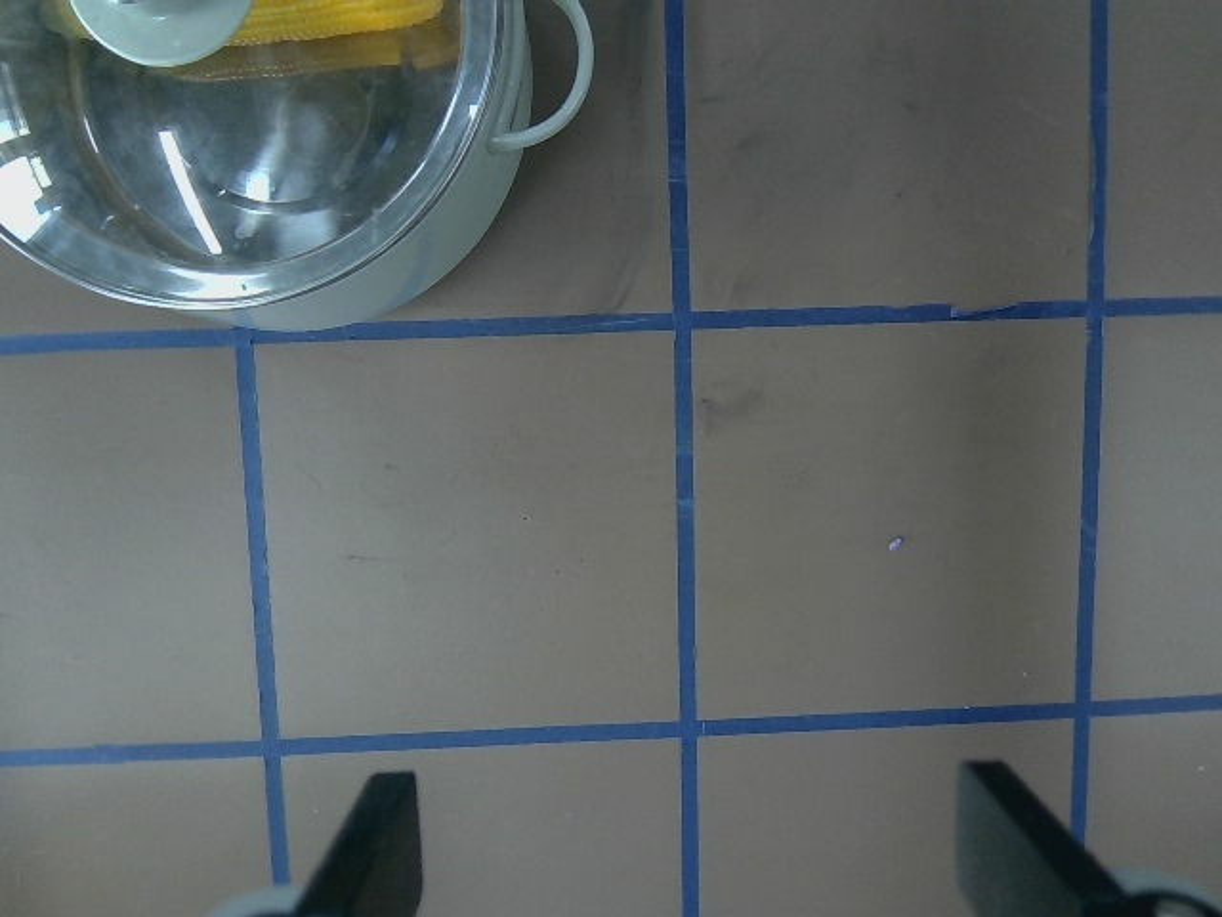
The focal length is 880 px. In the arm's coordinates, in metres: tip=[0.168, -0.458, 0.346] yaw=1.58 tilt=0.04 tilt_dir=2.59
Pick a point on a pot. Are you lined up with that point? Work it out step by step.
Pot: at (277, 186)
Spot straight below the gripper: (625, 525)
Offset right in the picture: about -0.169 m
Offset up in the picture: about 0.179 m
Picture right, in the arm's axes = (cos(yaw), sin(yaw)) = (cos(1.58), sin(1.58)) = (-0.009, 1.000)
Picture up, in the arm's axes = (-sin(yaw), cos(yaw)) = (-1.000, -0.009)
Move = offset right * picture right + offset up * picture up = -0.169 * (-0.009, 1.000) + 0.179 * (-1.000, -0.009) = (-0.177, -0.171) m
New position = tip + move = (0.168, -0.458) + (-0.177, -0.171) = (-0.009, -0.629) m
Distance to move = sqrt((-0.177)^2 + (-0.171)^2) = 0.246 m
Lined up (within 0.02 m)? 0.246 >= 0.02, so no
